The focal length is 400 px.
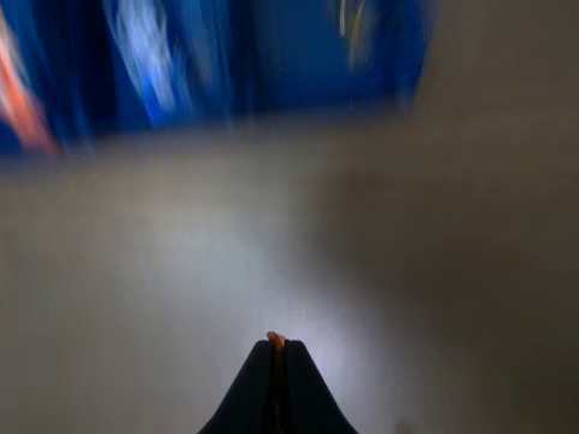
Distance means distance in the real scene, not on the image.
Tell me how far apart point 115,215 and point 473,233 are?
232mm

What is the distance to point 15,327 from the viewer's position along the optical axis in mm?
266

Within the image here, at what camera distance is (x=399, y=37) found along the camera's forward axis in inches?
9.28

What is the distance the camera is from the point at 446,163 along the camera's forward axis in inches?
9.81

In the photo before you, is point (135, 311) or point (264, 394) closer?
point (264, 394)

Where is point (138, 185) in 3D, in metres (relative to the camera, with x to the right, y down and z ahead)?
(-0.100, -0.021, 0.260)

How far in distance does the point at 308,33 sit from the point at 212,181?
0.11 meters

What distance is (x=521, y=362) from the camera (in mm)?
247

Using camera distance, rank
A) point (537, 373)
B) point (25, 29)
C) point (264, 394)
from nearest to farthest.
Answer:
point (264, 394), point (25, 29), point (537, 373)

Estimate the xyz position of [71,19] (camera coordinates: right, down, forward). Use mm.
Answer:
(-120, -109, 216)

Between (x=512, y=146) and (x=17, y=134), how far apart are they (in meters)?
0.30

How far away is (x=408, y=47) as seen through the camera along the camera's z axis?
23.5 cm

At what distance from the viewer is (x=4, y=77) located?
0.22 m

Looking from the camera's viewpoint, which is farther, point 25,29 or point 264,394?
point 25,29

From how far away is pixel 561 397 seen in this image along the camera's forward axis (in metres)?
0.25

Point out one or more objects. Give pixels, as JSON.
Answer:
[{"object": "small orange scrap", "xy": [276, 339]}]

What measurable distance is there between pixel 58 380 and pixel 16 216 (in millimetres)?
115

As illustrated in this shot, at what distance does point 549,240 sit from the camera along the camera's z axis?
0.807ft
